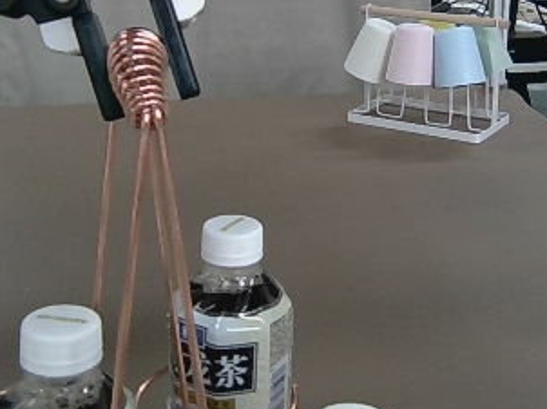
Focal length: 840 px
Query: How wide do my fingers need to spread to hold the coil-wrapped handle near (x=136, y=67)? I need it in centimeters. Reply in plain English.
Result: The real width of the coil-wrapped handle near (x=136, y=67) is roughly 1.9 centimeters.
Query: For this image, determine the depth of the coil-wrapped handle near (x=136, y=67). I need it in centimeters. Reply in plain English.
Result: The coil-wrapped handle near (x=136, y=67) appears at a camera distance of 28.3 centimeters.
